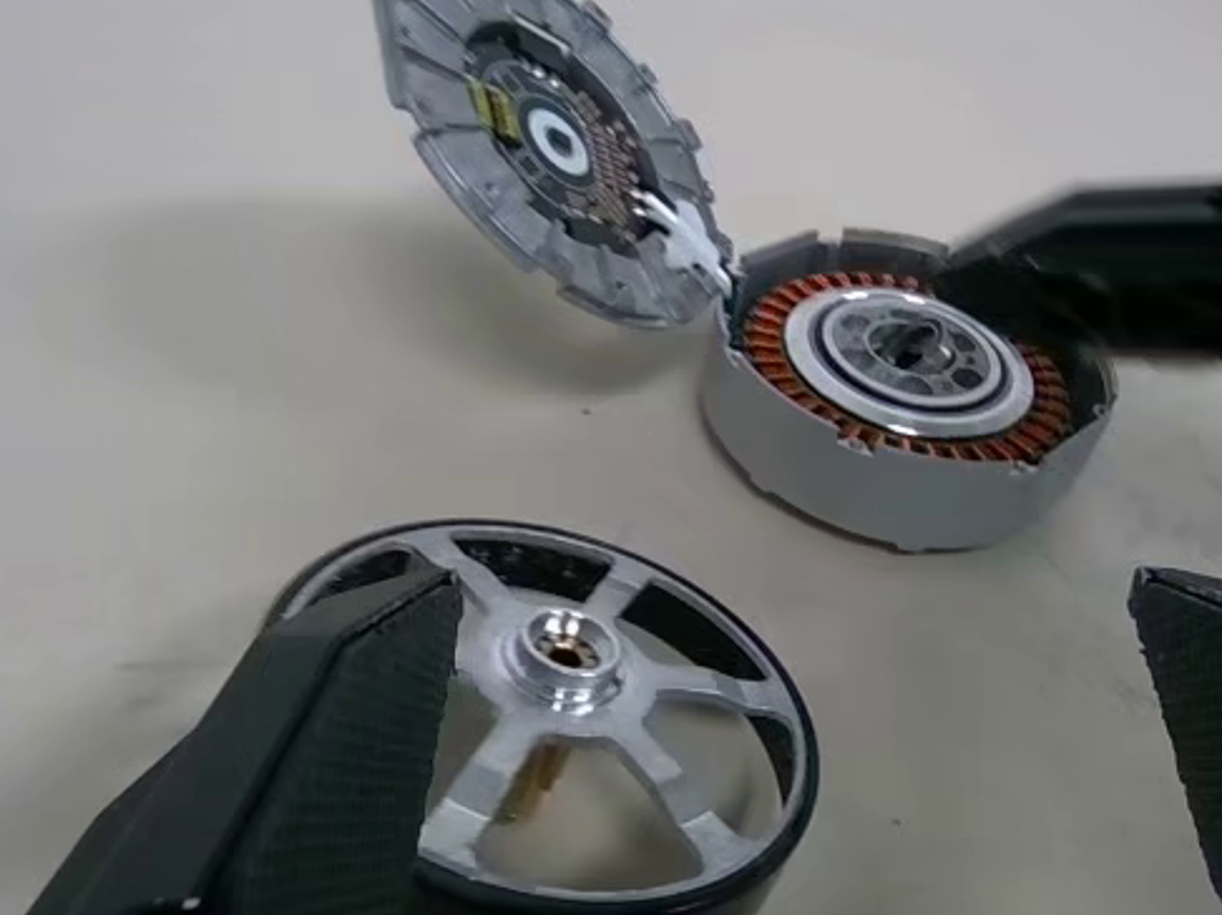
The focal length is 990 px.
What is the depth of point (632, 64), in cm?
23.6
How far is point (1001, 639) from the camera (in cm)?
19.6
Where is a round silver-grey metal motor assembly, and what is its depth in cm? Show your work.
Position in the image: (921, 428)
Endpoints: (730, 307), (1072, 478)
Size in the image = sqrt((1072 - 730)^2 + (478 - 307)^2) = 382 px
Physical size ≈ 8.5 cm
Depth = focal length * physical size / size in the image = 990 * 8.5 / 382 = 22.0 cm
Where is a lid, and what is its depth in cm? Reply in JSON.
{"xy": [551, 139], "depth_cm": 20.7}
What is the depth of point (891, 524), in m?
0.20
